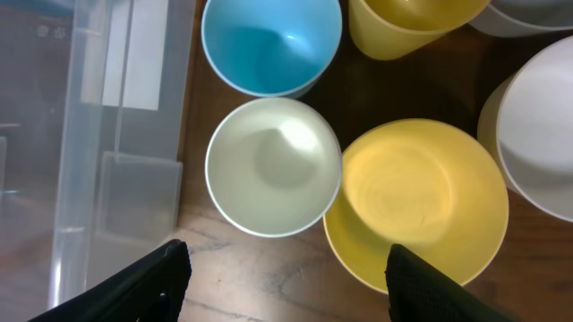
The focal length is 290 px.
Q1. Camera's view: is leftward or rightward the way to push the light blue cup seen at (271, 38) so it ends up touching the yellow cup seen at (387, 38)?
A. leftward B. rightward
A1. B.

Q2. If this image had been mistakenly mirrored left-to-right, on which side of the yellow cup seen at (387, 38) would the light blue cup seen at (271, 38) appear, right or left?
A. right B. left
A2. A.

